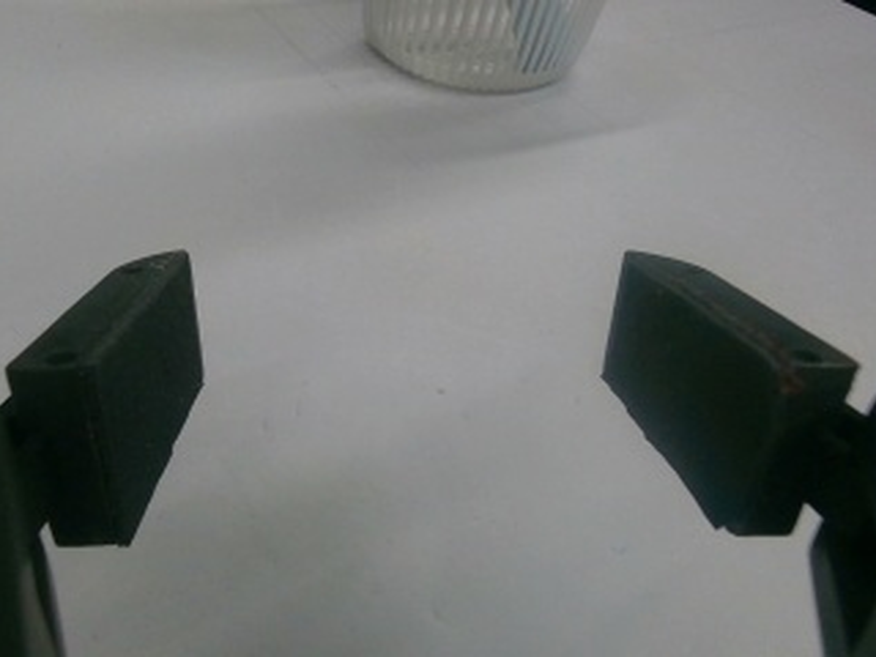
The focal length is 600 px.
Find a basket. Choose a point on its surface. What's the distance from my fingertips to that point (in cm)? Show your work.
Where the fingertips would meet: at (401, 303), depth ≈ 10.8 cm
Basket: at (485, 39), depth ≈ 28.4 cm
Forward = object depth − fingertip depth = 28.4 − 10.8 = 17.6 cm
Right of the fingertips ≈ 4.8 cm
Down from the fingertips ≈ -13.4 cm
Total distance = √(forward² + right² + down²) = √(17.6² + 4.8² + (-13.4)²) = 22.6 cm
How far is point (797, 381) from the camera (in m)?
0.072
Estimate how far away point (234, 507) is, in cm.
14.2
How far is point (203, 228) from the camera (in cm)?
20.6
